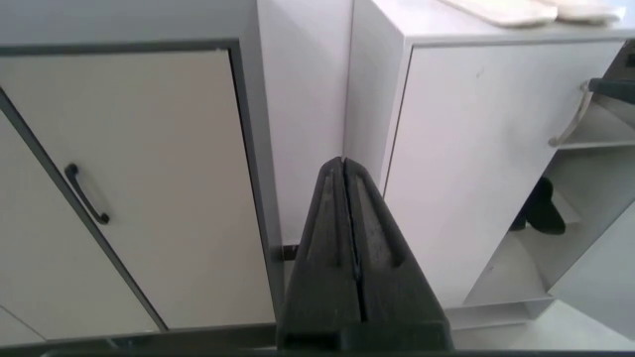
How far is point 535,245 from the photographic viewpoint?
734 millimetres

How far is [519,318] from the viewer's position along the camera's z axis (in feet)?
2.505

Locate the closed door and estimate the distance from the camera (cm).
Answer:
(466, 158), 39.1 cm

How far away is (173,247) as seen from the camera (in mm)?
467

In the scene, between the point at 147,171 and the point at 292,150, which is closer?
the point at 147,171

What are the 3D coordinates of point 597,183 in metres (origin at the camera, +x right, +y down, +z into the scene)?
(0.493, 0.002, 0.566)

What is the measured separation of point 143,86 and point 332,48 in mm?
302

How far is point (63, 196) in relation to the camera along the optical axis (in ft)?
1.276

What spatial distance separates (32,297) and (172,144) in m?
0.432

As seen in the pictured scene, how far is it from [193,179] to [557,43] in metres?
0.410

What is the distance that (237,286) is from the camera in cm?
55.1

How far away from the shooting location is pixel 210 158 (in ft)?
1.188

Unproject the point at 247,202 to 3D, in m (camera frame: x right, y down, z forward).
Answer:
(-0.089, 0.026, 0.418)

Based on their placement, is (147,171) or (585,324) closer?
(147,171)

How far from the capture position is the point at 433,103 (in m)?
0.335

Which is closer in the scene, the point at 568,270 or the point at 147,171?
the point at 147,171

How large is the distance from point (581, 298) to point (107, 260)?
867mm

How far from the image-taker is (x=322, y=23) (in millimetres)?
505
